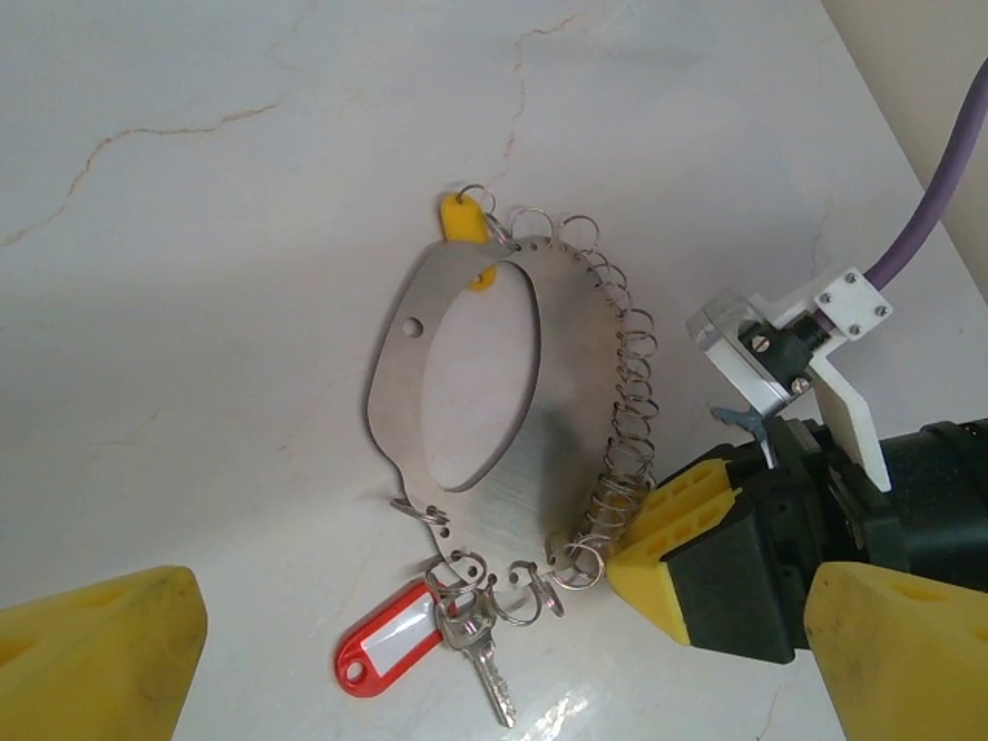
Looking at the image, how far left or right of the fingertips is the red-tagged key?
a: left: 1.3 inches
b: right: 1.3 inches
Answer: a: left: 1.3 inches
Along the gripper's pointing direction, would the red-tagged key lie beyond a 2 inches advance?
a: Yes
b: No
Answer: a: Yes
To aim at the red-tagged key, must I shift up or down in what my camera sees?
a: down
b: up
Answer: a: down
